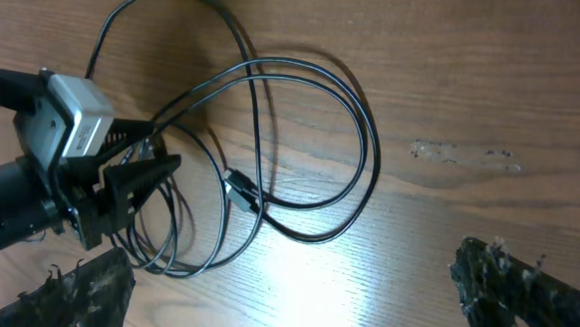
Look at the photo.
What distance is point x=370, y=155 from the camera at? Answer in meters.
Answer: Looks like 0.287 m.
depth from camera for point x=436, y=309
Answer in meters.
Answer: 0.291 m.
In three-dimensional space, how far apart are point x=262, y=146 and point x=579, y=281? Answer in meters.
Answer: It comes to 0.280 m.
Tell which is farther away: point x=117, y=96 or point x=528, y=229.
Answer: Point x=117, y=96 is the farther one.
